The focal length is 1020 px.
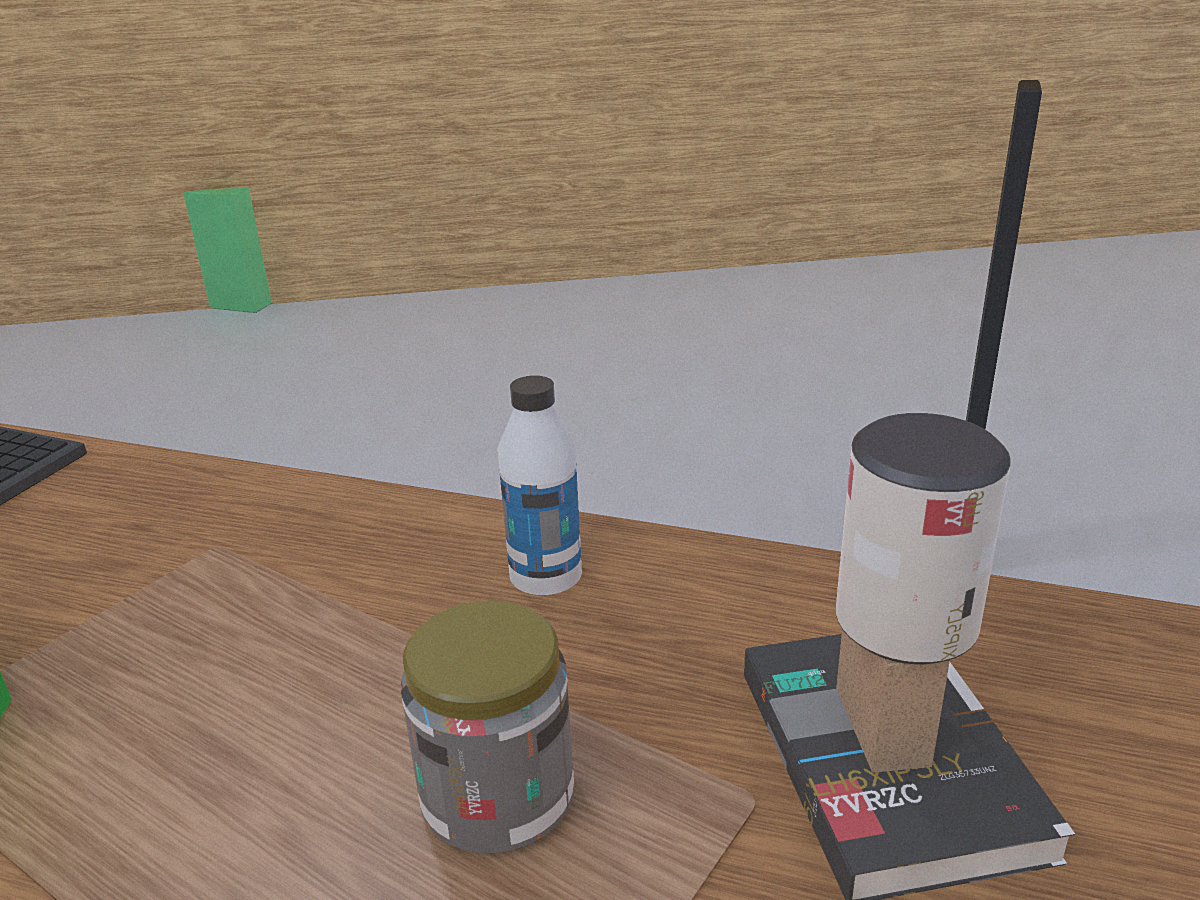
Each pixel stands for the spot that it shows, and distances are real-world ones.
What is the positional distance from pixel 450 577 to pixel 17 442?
18.83 inches

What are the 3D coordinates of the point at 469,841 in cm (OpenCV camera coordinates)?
(-6.8, 20.5, 53.4)

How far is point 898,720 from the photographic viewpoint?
53.9cm

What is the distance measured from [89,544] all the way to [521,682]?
49.8 cm

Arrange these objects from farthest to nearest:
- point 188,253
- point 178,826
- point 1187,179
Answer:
1. point 1187,179
2. point 188,253
3. point 178,826

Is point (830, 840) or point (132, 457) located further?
point (132, 457)

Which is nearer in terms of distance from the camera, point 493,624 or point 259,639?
point 493,624

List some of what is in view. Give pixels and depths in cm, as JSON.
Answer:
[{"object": "book", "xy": [907, 809], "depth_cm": 53.4}, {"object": "can", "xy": [920, 535], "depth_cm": 47.8}]

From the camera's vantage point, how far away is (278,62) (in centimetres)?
293.3

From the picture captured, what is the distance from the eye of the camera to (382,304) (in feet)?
10.590

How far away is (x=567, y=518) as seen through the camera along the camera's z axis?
2.372 ft

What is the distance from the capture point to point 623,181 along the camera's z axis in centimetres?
323.4

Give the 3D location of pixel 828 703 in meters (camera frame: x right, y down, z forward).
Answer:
(0.135, 0.150, 0.605)

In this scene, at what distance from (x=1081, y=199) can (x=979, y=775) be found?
3421mm

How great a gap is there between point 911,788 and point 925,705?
49 mm

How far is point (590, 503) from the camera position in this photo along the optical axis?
7.033ft

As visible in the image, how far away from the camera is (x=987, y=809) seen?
53.2 centimetres

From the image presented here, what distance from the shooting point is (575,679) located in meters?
0.664
